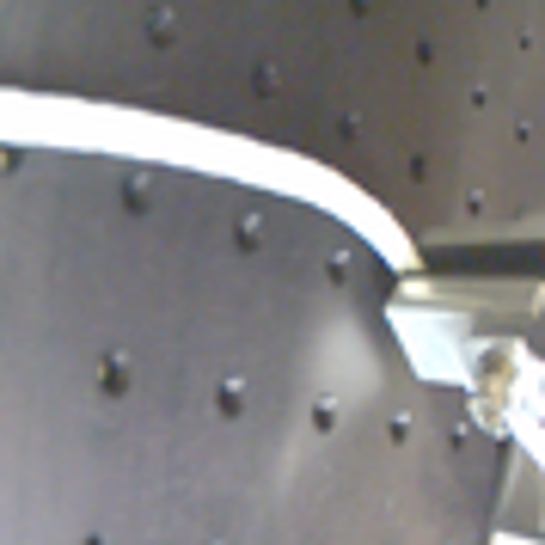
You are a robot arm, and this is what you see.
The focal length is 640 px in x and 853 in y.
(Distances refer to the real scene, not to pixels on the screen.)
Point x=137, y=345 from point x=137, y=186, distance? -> about 22 millimeters
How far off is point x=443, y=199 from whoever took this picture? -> about 166 millimeters
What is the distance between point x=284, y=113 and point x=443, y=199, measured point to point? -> about 54 millimeters
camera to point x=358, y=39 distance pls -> about 150 millimeters
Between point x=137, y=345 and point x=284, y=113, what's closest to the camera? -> point x=137, y=345
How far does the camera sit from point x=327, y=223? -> about 141 millimeters
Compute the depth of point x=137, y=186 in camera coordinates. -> about 115 millimeters
